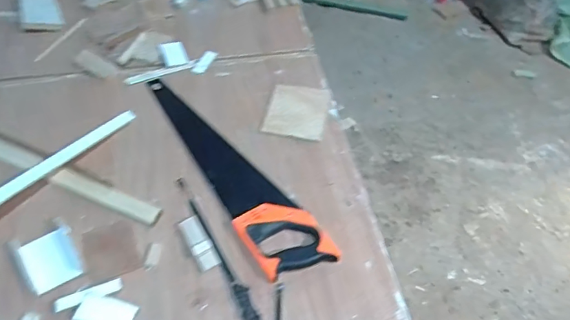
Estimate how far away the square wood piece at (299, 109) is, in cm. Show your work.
Edge pixels: (267, 107), (326, 116)
Physical size ≈ 12.1 cm
Apparent size = √((326 - 267)² + (116 - 107)²) = 60 px
Focal length ≈ 470 px
Distance = focal length × physical size / apparent size = 470 × 12.1 / 60 = 94.8 cm
